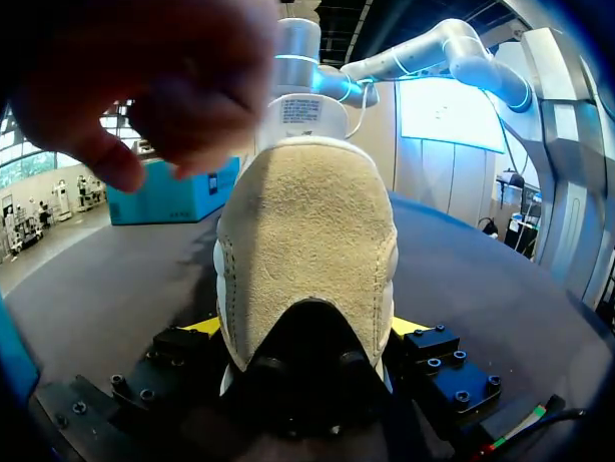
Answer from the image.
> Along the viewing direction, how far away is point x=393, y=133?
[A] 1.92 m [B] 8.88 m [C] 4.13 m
A
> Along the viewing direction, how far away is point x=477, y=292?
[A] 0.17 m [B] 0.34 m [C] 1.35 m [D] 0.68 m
A
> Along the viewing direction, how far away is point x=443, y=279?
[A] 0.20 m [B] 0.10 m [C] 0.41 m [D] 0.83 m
A
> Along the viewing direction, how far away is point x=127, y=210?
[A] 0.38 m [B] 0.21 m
A
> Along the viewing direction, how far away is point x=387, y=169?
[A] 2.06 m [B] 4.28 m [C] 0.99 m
A
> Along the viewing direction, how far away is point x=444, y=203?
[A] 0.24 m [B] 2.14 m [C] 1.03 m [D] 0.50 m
B
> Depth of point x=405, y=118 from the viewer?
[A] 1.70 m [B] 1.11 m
A
